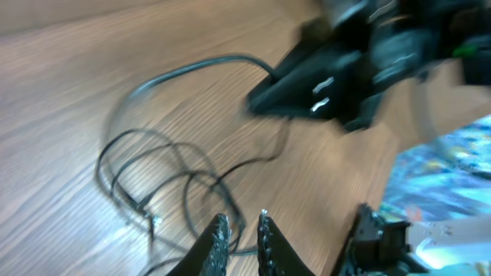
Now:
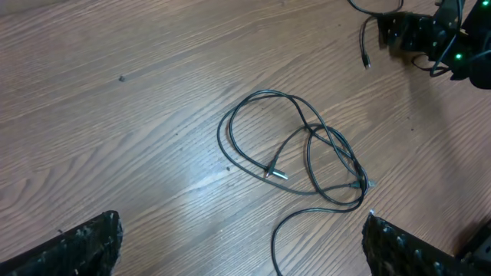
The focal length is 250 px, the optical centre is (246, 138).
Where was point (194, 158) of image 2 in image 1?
[85, 222]
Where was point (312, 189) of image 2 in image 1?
hidden
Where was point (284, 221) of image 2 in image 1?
hidden
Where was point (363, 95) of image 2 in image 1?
[247, 127]
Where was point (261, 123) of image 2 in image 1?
[156, 169]
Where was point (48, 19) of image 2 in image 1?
out of view
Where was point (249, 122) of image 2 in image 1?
[144, 170]
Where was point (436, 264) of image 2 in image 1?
on the gripper
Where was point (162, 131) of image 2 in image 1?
[38, 201]
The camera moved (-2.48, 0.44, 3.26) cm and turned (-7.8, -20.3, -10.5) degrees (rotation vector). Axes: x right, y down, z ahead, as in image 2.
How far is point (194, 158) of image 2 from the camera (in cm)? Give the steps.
Same point in image 1: (85, 222)
Lens distortion: small
Corrected for the turn = (85, 222) rotated by (7.8, 20.3, 10.5) degrees = (186, 158)
Parallax in x = 186 − 194 = -8 px, too small to triangulate
Estimated depth ≈ 40.4 cm
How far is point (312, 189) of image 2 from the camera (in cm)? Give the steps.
Same point in image 1: hidden, so can't triangulate
Estimated depth ≈ 44.0 cm
